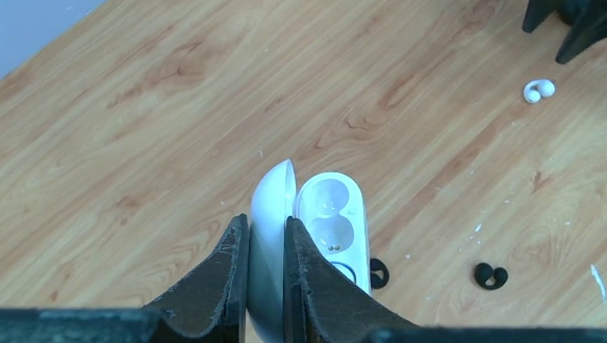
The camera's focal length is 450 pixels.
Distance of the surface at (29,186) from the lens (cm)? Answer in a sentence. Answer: Seen from the camera, the surface at (29,186) lies at a depth of 46.4 centimeters.
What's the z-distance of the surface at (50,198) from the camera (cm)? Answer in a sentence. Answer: The camera sees the surface at (50,198) at a depth of 45.9 centimeters.
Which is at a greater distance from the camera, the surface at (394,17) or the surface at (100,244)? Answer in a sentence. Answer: For the surface at (394,17) versus the surface at (100,244), the deeper object is the surface at (394,17).
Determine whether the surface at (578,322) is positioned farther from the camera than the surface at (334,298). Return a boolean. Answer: true
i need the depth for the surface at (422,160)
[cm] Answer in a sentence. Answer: The z-distance from the camera to the surface at (422,160) is 45.2 centimeters.
